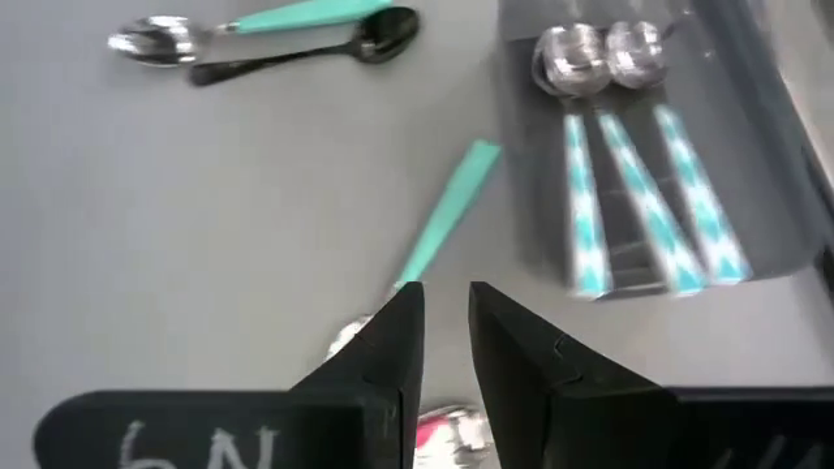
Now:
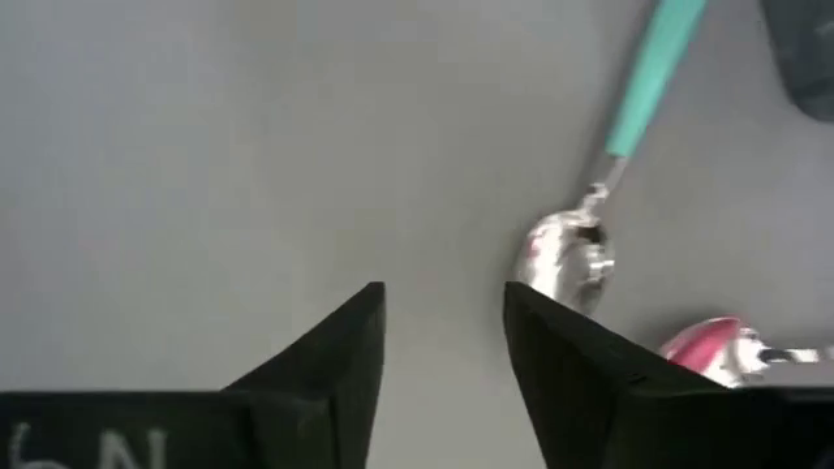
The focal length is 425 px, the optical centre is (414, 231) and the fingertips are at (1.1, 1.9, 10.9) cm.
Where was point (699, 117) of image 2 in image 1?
[466, 264]
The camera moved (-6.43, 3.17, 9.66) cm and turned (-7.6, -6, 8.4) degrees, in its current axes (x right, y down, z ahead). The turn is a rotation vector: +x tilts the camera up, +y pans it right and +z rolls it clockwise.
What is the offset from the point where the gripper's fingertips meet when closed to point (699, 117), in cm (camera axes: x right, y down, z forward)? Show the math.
In image 1: (466, 264)
Lens distortion: small
Corrected for the turn = (466, 264) rotated by (7.6, 6, -8.4) degrees = (512, 196)
Shift in x = 512 − 699 = -187 px
Pixels from centre = 512 − 414 = 98 px
Depth = (focal length × move right − pixels from centre × move ahead) / shift = (425 × (-6.43) − 98 × 9.66) / (-187) = (-2732.75 − 946.68) / (-187) = -3679.43 / (-187) = 19.7 cm
Right of the camera ≈ 13.4 cm
Down from the camera ≈ -5.3 cm
From the fingertips = (right, down, depth) − fingertips = (13.4, -5.3, 19.7) − (1.1, 1.9, 10.9) = (12.3, -7.2, 8.8) cm
Would closing now pinch that exact spot? no
